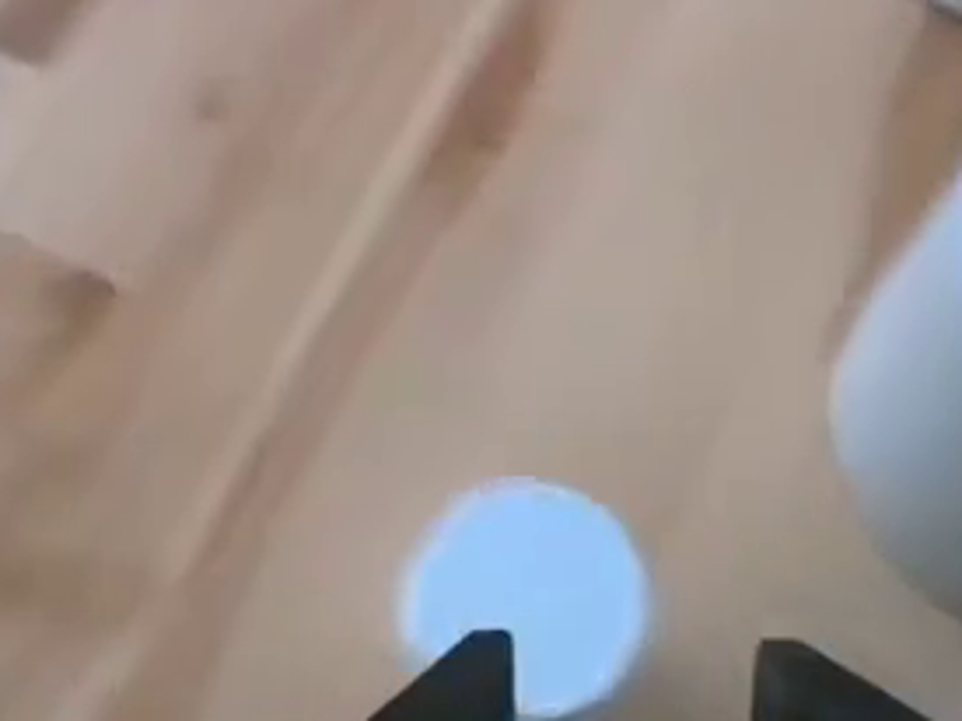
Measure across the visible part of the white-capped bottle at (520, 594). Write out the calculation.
True span ≈ 3.7 cm
Endpoints: (426, 533), (631, 667)
Span in pixels = √((631 - 426)² + (667 - 533)²) = 245 px
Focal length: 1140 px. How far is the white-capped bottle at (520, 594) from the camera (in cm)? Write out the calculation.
Distance from the camera = focal length · true span / span in pixels = 1140 · 3.7 / 245 = 17.2 cm
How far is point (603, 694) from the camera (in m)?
0.168
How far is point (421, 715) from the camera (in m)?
0.084
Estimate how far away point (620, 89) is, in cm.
27.5
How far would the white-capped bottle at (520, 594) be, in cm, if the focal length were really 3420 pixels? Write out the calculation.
Distance from the camera = focal length · true span / span in pixels = 3420 · 3.7 / 245 = 51.6 cm
